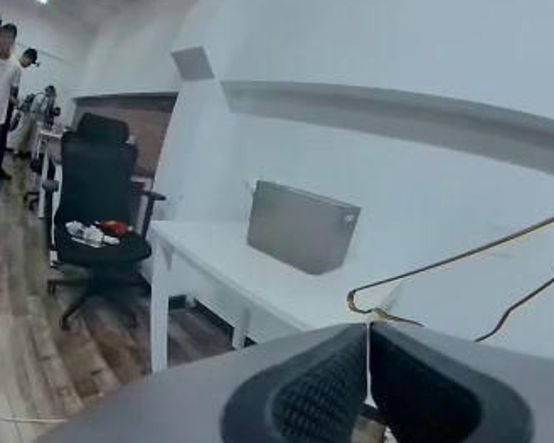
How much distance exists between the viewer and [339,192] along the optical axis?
113.2 cm

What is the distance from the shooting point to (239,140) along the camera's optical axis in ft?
5.09

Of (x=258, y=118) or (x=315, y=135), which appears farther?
(x=258, y=118)

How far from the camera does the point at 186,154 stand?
155.9 cm

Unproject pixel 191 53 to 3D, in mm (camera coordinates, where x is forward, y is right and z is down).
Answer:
(1417, -586, -995)

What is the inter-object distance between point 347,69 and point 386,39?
21.3 cm

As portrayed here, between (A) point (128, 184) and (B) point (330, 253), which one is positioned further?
(A) point (128, 184)

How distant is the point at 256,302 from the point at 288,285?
0.370 ft

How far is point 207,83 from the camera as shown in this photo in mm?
1491

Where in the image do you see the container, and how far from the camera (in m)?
[300, 224], 0.807 m

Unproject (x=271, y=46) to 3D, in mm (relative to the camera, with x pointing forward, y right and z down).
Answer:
(1217, -80, -930)

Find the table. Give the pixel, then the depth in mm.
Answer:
(218,266), 720 mm

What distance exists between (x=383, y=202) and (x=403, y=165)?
0.18 meters

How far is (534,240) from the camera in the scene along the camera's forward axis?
24.33 inches

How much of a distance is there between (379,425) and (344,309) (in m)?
0.93

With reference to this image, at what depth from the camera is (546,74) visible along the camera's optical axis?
0.45 metres

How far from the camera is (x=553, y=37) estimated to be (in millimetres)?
407

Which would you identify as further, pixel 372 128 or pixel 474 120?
pixel 372 128

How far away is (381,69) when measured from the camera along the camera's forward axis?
2.759 ft

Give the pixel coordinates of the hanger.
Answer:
(480, 253)
